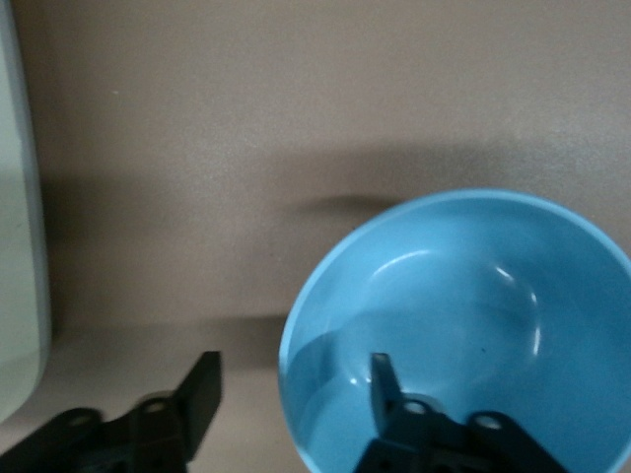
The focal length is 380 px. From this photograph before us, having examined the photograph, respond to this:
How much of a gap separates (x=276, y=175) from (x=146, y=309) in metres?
0.092

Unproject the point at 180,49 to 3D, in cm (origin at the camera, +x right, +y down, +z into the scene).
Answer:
(-6.1, -8.4, 16.7)

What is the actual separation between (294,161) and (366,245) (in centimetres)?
5.2

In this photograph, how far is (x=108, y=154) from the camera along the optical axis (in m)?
0.175

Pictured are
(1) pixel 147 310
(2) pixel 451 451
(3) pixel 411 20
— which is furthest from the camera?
(1) pixel 147 310

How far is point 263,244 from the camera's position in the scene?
18.2 cm

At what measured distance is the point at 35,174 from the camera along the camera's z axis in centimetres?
15.8

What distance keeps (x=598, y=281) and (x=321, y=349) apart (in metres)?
0.111

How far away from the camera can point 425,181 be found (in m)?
0.177

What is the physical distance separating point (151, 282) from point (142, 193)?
0.043 m

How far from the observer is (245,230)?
0.181 metres

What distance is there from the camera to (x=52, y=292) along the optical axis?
0.186 metres

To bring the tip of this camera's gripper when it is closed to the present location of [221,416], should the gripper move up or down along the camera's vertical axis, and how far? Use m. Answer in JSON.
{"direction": "down", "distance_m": 0.030}

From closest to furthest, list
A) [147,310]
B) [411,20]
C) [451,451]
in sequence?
[451,451] < [411,20] < [147,310]

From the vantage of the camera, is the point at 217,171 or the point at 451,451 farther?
the point at 217,171

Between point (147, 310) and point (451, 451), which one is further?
point (147, 310)

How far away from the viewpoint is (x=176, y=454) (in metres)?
0.086

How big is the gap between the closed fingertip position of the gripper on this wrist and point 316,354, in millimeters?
16

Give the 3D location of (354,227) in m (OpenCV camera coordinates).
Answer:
(0.017, -0.006, 0.182)

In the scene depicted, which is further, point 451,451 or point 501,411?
point 501,411

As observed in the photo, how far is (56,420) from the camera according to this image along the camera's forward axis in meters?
0.104

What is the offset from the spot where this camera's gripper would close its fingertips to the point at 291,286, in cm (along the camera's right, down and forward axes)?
(-0.3, -4.0, 2.2)

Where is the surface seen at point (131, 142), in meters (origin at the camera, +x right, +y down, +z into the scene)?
(-0.086, -0.045, 0.174)

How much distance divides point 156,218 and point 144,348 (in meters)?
0.067

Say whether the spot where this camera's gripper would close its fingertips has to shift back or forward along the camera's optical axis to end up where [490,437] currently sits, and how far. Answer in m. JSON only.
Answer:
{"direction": "back", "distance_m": 0.066}

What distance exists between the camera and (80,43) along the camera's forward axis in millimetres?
166

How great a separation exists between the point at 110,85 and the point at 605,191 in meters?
0.233
